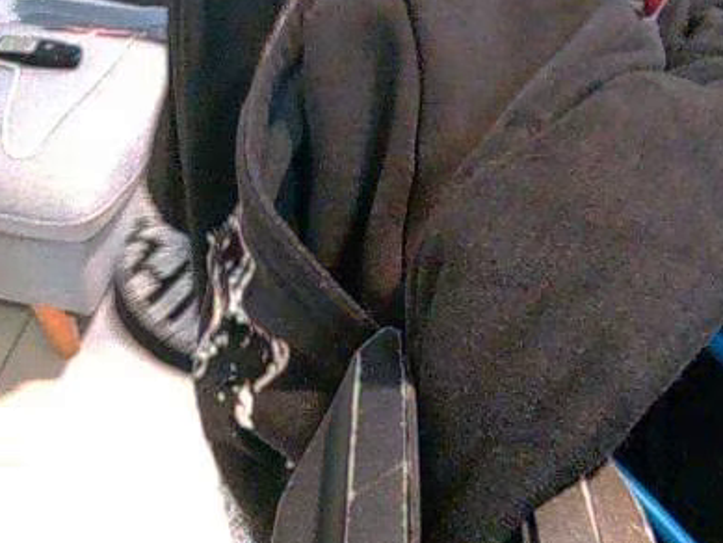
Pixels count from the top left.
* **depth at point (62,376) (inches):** 41.7
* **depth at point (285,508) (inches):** 2.9
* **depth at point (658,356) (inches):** 3.0
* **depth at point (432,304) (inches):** 3.3
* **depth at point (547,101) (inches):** 4.2
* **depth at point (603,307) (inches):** 3.0
